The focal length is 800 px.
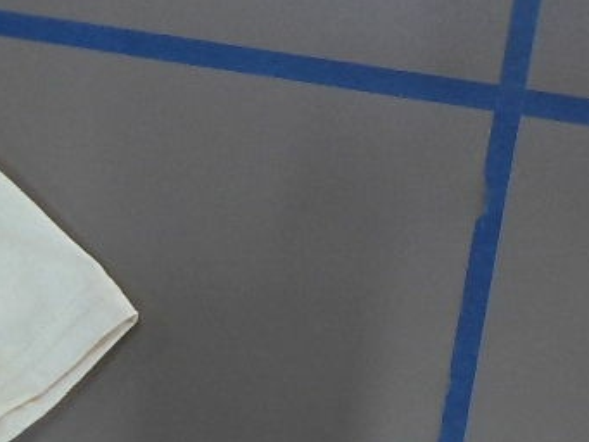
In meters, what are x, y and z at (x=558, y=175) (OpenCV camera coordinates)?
(0.099, -0.018, 0.295)

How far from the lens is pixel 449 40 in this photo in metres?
0.31

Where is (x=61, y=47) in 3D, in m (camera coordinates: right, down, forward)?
(-0.090, -0.067, 0.332)

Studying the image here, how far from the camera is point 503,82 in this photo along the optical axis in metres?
0.30

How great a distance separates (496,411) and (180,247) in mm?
138

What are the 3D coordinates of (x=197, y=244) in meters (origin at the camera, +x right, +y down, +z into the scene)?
(-0.037, 0.009, 0.317)

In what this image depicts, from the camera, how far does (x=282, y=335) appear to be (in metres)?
0.31

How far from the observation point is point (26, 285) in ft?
1.06

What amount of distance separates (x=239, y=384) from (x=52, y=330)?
7.5cm

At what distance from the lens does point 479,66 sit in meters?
0.30

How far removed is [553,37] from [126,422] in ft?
0.73

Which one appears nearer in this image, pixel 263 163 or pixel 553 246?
pixel 553 246

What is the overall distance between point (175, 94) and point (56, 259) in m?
0.08

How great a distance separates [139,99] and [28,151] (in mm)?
49

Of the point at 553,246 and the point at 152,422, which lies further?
the point at 152,422

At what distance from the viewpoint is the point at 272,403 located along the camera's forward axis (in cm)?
30.7

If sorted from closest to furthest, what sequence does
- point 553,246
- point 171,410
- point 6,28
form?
point 553,246, point 171,410, point 6,28

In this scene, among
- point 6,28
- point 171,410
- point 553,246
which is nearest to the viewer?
point 553,246

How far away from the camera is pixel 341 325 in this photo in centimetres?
30.5

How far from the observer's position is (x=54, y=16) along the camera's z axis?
0.33m

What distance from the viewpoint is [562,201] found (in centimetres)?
29.4

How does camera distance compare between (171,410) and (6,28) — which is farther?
(6,28)

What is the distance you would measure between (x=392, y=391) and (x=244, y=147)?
0.361 ft
